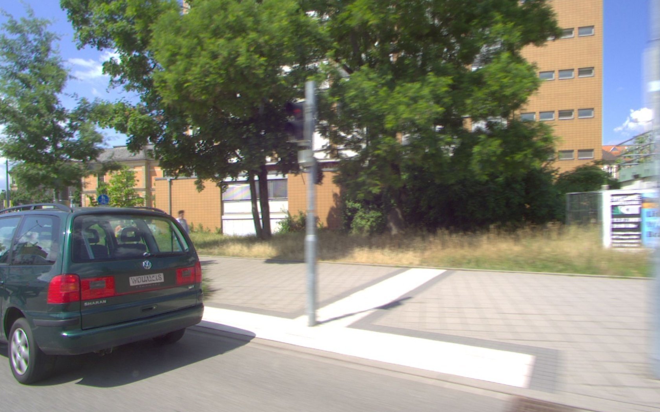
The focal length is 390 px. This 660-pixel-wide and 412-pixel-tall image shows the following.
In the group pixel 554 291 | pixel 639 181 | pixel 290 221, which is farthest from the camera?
pixel 290 221

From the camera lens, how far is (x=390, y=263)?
11607 mm

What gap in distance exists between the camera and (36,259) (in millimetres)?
3876

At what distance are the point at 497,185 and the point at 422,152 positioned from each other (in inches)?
333

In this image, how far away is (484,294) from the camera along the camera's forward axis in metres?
7.28

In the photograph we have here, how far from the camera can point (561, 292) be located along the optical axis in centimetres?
720

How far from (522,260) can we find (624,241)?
316cm

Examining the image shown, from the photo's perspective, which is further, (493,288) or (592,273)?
(592,273)

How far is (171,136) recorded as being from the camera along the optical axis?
1784 cm

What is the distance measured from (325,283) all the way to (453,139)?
22.3 feet

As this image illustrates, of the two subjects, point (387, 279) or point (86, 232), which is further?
point (387, 279)

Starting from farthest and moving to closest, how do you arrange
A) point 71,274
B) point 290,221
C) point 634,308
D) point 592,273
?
point 290,221
point 592,273
point 634,308
point 71,274

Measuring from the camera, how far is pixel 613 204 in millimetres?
10751

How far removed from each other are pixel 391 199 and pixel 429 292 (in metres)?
10.3

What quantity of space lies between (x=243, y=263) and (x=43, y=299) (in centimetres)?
949

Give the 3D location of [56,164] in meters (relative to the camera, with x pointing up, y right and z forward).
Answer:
(0.97, -6.70, 9.60)

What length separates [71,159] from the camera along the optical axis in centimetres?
1102

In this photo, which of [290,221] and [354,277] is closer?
[354,277]

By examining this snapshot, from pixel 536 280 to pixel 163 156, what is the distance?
52.6ft

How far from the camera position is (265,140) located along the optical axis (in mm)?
12545

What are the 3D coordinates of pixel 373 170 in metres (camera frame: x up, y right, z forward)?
(1.12, 1.41, 12.61)

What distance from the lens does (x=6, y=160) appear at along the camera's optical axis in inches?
366

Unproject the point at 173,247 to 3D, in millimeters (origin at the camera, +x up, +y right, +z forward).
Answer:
(-532, -2074, 5120)
